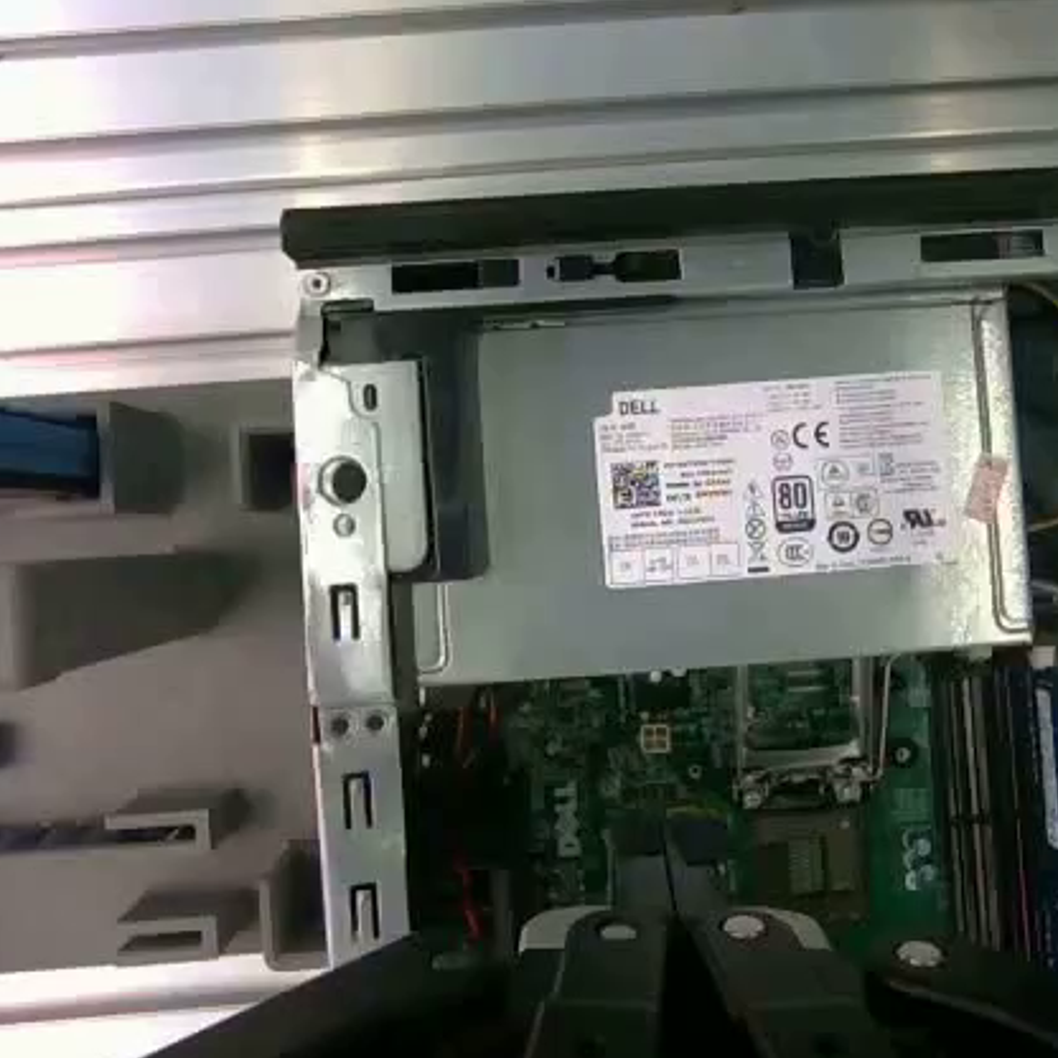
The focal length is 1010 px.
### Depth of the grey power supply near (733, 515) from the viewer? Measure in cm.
The grey power supply near (733, 515) sits about 22.0cm away.

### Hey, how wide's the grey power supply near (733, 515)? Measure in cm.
I'd say 10.8cm.

